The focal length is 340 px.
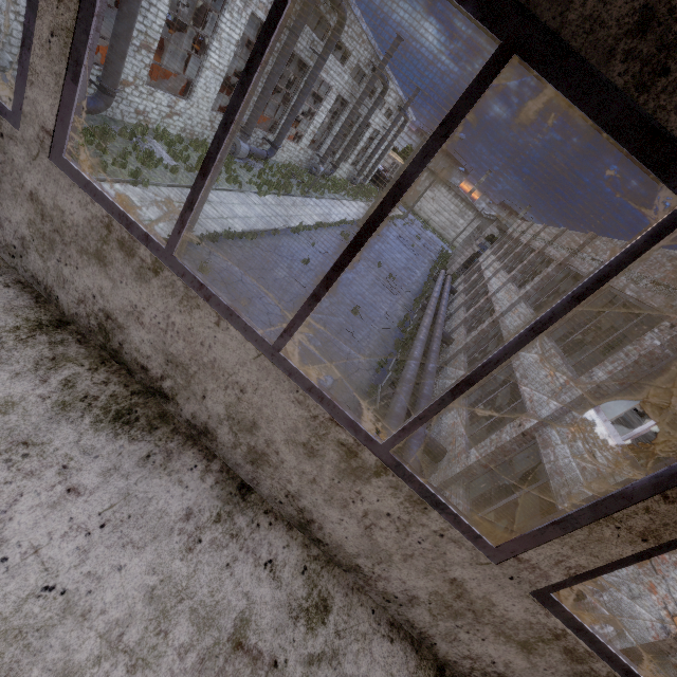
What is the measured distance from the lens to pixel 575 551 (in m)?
1.48

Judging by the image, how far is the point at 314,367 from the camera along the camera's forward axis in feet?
38.0

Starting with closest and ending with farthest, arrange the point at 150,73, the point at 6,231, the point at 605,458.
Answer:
the point at 6,231 → the point at 605,458 → the point at 150,73

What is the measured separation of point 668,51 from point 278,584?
2.52 meters

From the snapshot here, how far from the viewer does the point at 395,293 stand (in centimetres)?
2308

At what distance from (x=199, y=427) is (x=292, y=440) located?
62cm

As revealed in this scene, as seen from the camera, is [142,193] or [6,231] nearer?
[6,231]

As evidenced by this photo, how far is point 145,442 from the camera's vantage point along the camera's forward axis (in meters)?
1.85

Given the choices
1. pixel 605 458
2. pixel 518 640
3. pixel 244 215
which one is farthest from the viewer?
pixel 244 215

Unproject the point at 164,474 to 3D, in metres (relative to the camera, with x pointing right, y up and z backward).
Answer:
(-0.92, -0.72, -1.80)

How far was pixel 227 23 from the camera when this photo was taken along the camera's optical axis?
16453 mm

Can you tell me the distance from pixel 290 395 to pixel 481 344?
16.3 m

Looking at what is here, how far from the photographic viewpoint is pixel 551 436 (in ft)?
23.9

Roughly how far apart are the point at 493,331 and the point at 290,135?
2844cm

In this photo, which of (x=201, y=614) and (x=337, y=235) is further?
(x=337, y=235)

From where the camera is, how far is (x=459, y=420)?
1144 centimetres

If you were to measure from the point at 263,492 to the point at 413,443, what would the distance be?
8.44 meters

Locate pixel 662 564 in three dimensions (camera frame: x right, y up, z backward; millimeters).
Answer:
(3936, -2742, -4109)

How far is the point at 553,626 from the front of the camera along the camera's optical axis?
5.45 ft

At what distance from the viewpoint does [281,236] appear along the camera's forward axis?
1788 cm

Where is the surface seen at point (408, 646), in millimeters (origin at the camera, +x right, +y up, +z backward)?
(407, -1785, -1960)

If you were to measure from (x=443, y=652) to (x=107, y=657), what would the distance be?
177 centimetres

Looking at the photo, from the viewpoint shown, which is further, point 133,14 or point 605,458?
point 133,14
